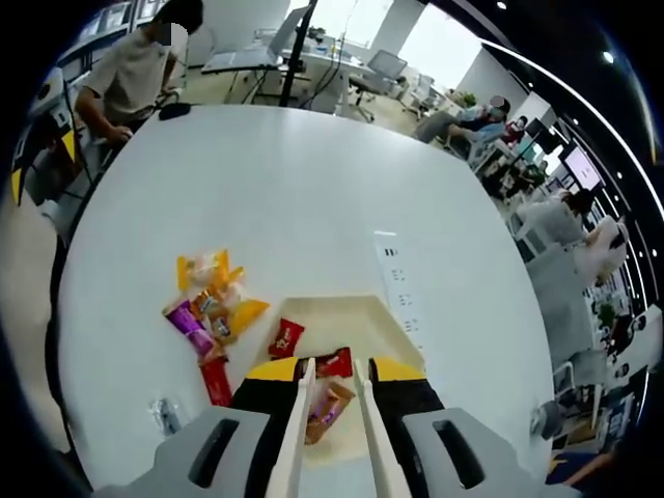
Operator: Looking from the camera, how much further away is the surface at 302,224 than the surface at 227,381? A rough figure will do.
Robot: about 6 inches
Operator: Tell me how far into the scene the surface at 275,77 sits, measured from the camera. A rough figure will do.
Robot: about 79 inches
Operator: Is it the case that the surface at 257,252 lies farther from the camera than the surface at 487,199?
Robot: nope
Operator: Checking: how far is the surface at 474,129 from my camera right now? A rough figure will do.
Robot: about 62 inches
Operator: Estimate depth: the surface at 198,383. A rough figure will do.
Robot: about 7 inches
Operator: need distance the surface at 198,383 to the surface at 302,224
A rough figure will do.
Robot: about 10 inches
